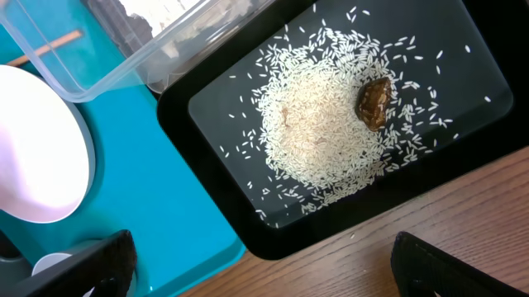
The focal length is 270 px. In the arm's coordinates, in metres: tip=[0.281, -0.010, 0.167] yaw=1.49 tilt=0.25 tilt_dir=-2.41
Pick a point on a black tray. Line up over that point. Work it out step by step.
Black tray: pixel (500, 139)
Going straight down, the gripper lands at: (294, 139)
Gap right in the picture ≈ 0.163 m
Gap up in the picture ≈ 0.012 m
Picture right, in the arm's axes = (cos(yaw), sin(yaw)) = (cos(1.49), sin(1.49)) = (0.081, 0.997)
Picture up, in the arm's axes = (-sin(yaw), cos(yaw)) = (-0.997, 0.081)
Move = gap right × picture right + gap up × picture up = 0.163 × (0.081, 0.997) + 0.012 × (-0.997, 0.081) = (0.001, 0.163) m
Goal = tip + move = (0.281, -0.010) + (0.001, 0.163) = (0.282, 0.153) m
Distance to move = √(0.001² + 0.163²) = 0.163 m
Lined up to begin with (within 0.02 m)? 0.163 ≥ 0.02, so no
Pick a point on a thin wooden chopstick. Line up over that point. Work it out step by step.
Thin wooden chopstick: pixel (76, 33)
Going straight down, the gripper lands at: (294, 139)
Gap right in the picture ≈ -0.184 m
Gap up in the picture ≈ 0.092 m
Picture right, in the arm's axes = (cos(yaw), sin(yaw)) = (cos(1.49), sin(1.49)) = (0.081, 0.997)
Picture up, in the arm's axes = (-sin(yaw), cos(yaw)) = (-0.997, 0.081)
Move = gap right × picture right + gap up × picture up = -0.184 × (0.081, 0.997) + 0.092 × (-0.997, 0.081) = (-0.107, -0.176) m
Goal = tip + move = (0.281, -0.010) + (-0.107, -0.176) = (0.174, -0.186) m
Distance to move = √((-0.107)² + (-0.176)²) = 0.206 m
Lined up to begin with (within 0.02 m)? 0.206 ≥ 0.02, so no
